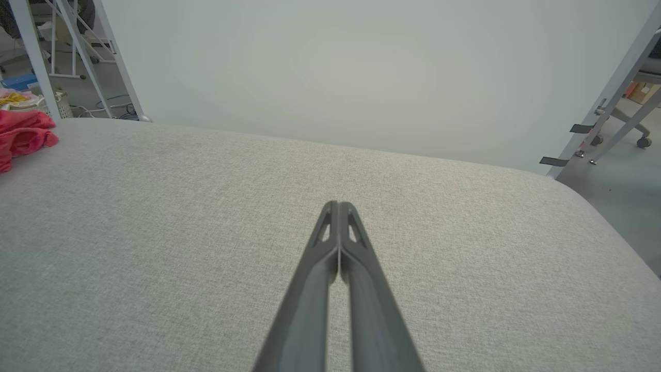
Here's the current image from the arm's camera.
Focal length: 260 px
<question>please estimate depth for the spot at pixel x=101, y=322
(in centimetres) Leave out the unit.</question>
<answer>19.8</answer>
<question>Find the distance between the spot at pixel x=400, y=239 and the camera. (in centimetres) Leave out the unit.</question>
<answer>27.9</answer>
<question>If I'm looking through this camera, how far away is the spot at pixel x=424, y=171? (in centimetres) Leave out the unit.</question>
<answer>40.6</answer>
<question>At what distance from the camera does the spot at pixel x=254, y=329 appear? (in centimetres) Leave out the unit.</question>
<answer>20.1</answer>
<question>Can you tell if the spot at pixel x=221, y=46 is closer to the camera than the spot at pixel x=150, y=203?</question>
<answer>nope</answer>
<question>Estimate the distance between the camera and the spot at pixel x=368, y=141. (in centimetres) Leave out the unit.</question>
<answer>68.5</answer>
<question>Judging from the image, how far is the spot at pixel x=400, y=239 from the spot at pixel x=150, y=203? (in centimetres) Leave out the unit.</question>
<answer>29.5</answer>
